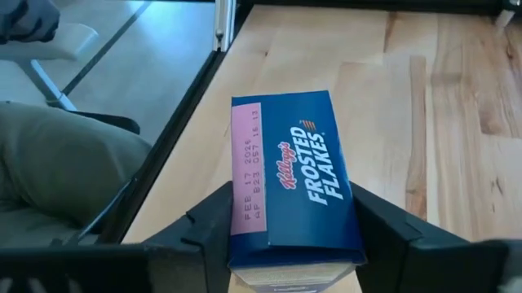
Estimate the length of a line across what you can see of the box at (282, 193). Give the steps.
Physical span ≈ 3.8 cm
Edge pixels: (234, 197), (349, 189)
Span in the image = √((349 − 234)² + (197 − 189)²) = 115 px
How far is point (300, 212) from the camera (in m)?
0.083
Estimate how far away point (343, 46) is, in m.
0.313
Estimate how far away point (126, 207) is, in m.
0.230
